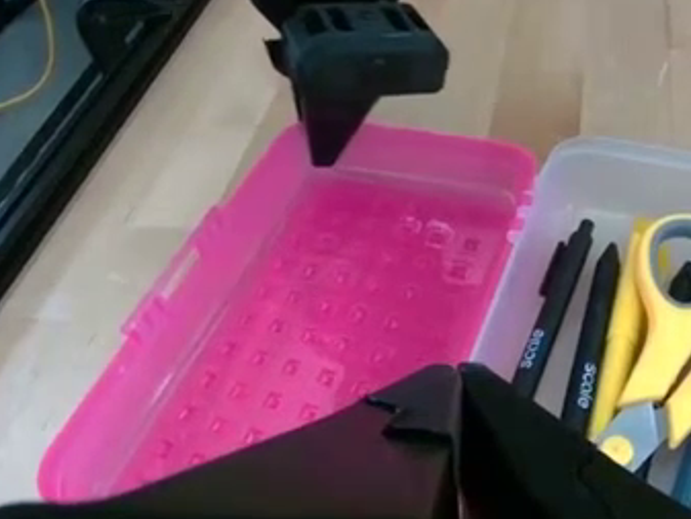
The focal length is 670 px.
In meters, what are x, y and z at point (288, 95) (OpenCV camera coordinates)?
(-0.036, -0.105, 0.430)

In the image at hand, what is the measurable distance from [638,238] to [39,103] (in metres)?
2.414

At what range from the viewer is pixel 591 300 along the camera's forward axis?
26.4 centimetres

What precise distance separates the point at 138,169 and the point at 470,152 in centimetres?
20.7

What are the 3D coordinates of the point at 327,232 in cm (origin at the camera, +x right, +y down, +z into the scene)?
(-0.9, -1.3, 33.6)

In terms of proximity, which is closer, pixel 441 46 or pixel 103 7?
pixel 441 46

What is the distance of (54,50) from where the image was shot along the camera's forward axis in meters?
2.563

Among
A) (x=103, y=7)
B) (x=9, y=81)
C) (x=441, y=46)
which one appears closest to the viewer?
(x=441, y=46)

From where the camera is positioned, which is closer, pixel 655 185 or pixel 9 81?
pixel 655 185

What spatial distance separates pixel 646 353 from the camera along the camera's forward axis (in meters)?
0.233

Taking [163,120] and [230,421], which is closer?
[230,421]

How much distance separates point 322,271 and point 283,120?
133 mm

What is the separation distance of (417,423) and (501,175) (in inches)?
10.09

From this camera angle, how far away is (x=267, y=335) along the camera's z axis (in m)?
0.302

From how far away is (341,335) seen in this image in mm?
293

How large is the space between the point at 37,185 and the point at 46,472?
0.674 ft

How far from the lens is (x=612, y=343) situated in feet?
0.805

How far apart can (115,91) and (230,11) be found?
0.401 ft

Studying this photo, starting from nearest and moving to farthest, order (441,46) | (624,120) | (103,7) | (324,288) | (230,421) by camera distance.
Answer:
(441,46) → (230,421) → (324,288) → (624,120) → (103,7)

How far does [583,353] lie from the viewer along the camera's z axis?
0.247 metres

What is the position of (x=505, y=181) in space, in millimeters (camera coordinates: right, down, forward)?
(77, -37, 318)

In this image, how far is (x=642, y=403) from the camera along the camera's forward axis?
22.3 centimetres

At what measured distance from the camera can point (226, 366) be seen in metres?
0.295
